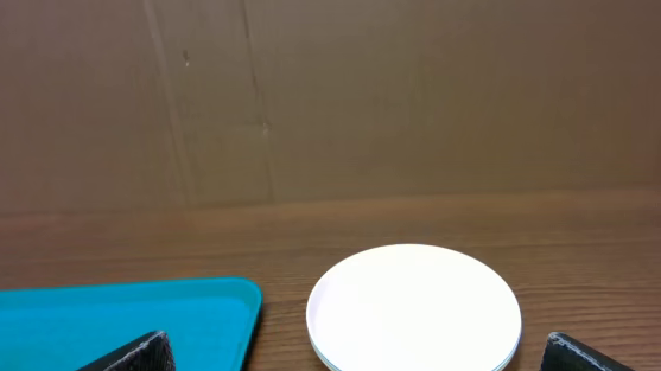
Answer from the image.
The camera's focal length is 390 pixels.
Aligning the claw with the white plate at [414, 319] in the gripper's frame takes 53 millimetres to the right and 166 millimetres down.
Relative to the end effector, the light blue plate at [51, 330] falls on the left.
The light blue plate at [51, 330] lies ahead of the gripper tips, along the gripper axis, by 230 millimetres.
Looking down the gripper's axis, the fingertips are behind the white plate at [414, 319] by 209 millimetres.
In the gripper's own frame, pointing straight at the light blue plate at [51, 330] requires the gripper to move down.
